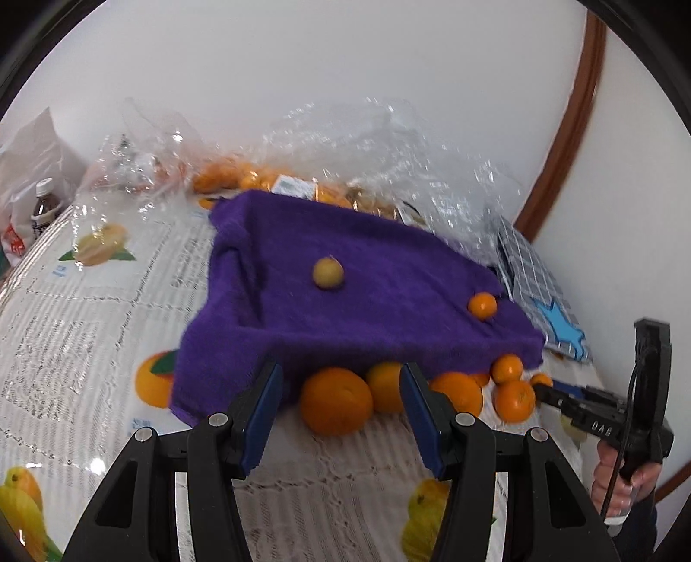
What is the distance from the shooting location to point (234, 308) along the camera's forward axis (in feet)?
0.459

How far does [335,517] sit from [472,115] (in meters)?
0.656

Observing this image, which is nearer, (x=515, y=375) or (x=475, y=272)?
(x=515, y=375)

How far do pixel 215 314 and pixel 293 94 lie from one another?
1.316 feet

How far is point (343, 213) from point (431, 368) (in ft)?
0.693

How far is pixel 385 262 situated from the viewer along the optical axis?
31.6cm

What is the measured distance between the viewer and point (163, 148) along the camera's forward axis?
0.216 m

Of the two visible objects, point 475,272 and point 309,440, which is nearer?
point 309,440

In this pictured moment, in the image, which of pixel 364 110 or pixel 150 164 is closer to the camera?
pixel 150 164

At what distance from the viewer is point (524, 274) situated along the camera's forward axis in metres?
0.422

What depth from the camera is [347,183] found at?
392 millimetres

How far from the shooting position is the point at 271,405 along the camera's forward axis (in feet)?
0.302

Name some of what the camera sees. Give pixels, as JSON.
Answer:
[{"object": "bottle", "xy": [43, 203]}]

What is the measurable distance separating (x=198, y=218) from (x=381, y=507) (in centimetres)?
31.0

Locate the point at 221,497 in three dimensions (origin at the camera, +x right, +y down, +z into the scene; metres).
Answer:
(-0.028, 0.045, 0.044)

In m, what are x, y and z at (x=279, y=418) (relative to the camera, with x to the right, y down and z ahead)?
(-0.035, 0.067, 0.137)

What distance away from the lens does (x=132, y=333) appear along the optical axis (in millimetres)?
133

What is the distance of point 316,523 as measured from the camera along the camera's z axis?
0.096 m
